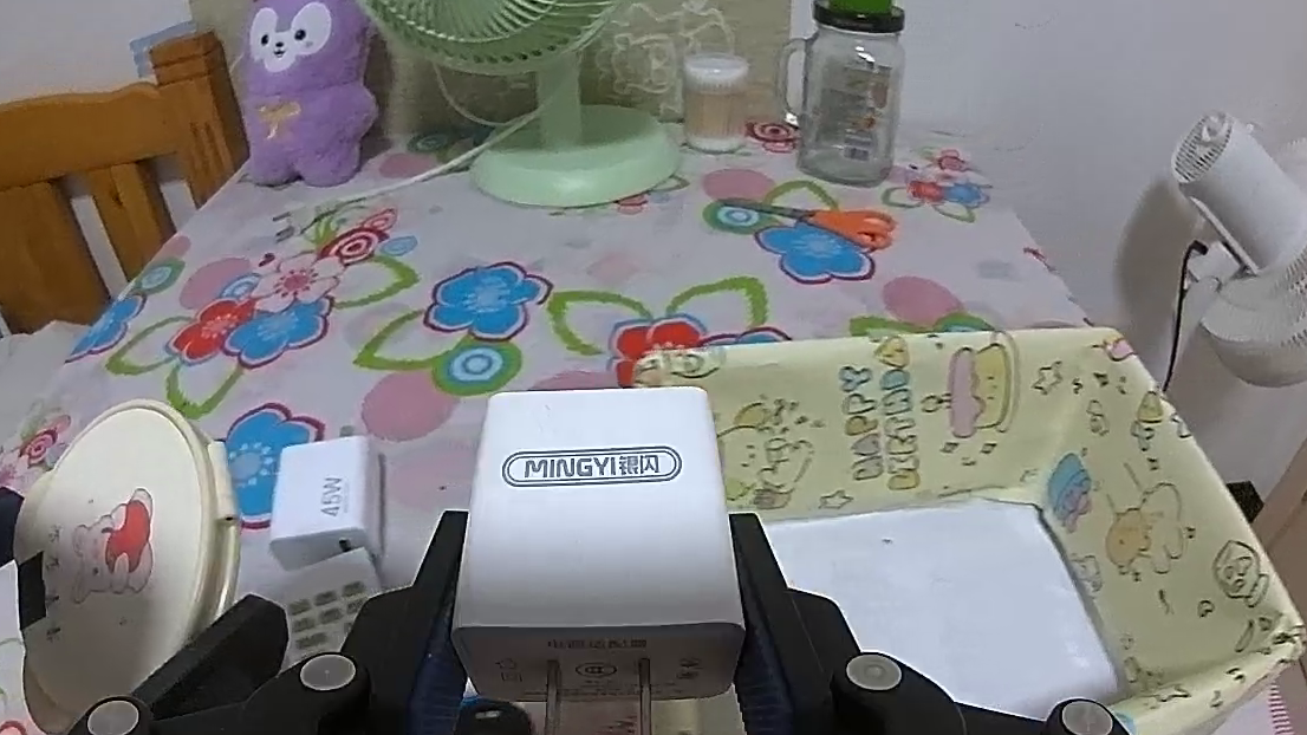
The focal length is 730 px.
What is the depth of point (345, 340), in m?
0.423
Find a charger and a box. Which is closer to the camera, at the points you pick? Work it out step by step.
Charger: pixel (597, 528), depth ≈ 10.0 cm
Box: pixel (1184, 473), depth ≈ 18.6 cm
Comparison: 10.0 < 18.6
Closer: charger
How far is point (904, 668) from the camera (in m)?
0.076
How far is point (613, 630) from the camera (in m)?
0.090
